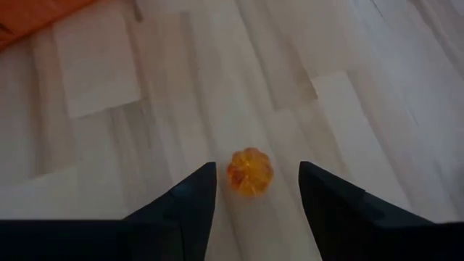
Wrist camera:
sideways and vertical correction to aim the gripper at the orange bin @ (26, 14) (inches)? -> 4.9 to the left, 2.8 up
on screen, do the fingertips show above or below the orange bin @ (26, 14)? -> below
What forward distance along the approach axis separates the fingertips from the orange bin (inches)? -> 1.9
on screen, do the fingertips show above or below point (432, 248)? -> above
